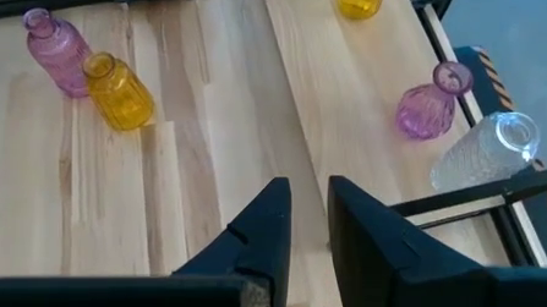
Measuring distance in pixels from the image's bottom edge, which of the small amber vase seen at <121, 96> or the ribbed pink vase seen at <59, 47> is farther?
the ribbed pink vase

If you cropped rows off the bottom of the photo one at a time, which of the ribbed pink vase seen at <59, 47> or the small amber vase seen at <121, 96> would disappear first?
the small amber vase

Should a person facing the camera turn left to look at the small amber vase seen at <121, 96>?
no

